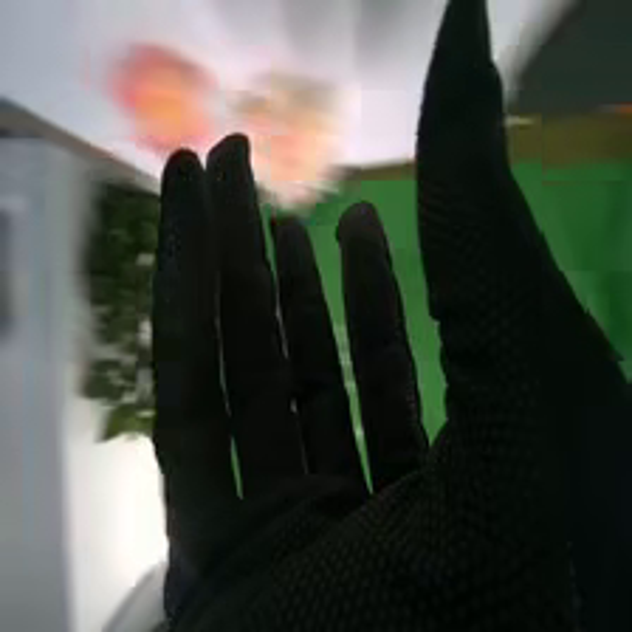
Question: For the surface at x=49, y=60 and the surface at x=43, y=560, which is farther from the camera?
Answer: I'd go with the surface at x=43, y=560.

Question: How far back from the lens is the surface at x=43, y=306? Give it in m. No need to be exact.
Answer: 2.3 metres, roughly.

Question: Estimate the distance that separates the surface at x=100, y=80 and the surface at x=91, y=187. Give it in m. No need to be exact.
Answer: 2.9 metres

